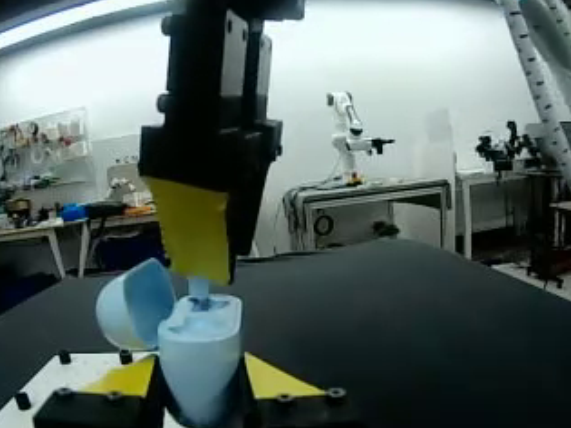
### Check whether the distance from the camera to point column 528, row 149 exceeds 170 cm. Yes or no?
Yes

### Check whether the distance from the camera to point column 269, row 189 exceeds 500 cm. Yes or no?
No

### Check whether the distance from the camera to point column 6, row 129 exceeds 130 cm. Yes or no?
Yes

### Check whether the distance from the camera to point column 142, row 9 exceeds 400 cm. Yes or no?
No

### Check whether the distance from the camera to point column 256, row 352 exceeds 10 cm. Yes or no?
Yes

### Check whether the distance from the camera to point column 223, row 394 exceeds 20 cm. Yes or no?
No

